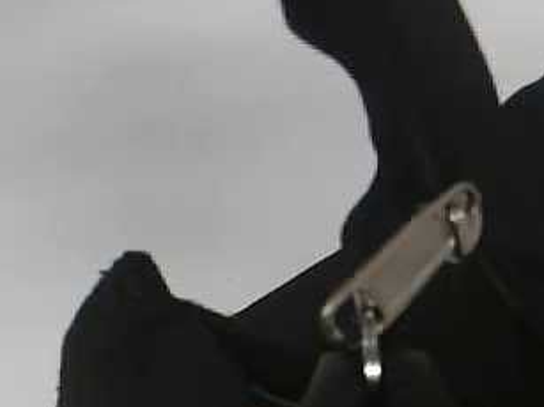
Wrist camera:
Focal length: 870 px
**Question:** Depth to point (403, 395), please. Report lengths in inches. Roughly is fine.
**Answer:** 4 in

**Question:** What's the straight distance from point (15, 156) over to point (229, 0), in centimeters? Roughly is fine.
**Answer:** 11 cm

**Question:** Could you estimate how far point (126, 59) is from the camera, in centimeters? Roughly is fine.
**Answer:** 39 cm

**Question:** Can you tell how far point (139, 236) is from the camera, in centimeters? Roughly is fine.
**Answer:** 35 cm

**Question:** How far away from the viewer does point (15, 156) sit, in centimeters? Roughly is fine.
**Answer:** 36 cm

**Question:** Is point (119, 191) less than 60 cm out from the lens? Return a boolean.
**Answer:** true

